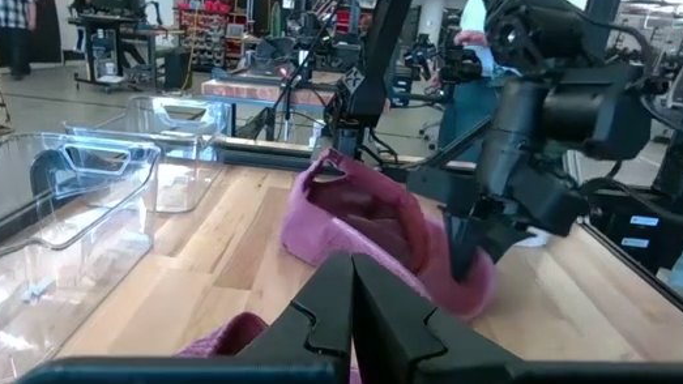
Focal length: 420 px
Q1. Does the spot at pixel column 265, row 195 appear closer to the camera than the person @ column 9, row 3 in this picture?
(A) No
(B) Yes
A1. (B) Yes

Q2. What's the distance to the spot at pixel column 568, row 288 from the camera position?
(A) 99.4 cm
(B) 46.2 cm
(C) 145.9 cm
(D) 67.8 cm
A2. (B) 46.2 cm

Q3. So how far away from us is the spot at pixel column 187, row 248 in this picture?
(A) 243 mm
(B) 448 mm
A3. (B) 448 mm

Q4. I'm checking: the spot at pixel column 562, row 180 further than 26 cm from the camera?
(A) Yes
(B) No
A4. (A) Yes

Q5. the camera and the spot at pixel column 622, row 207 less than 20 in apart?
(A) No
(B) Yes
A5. (A) No

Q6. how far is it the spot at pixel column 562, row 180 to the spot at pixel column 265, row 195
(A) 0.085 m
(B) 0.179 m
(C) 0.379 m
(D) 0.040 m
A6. (C) 0.379 m

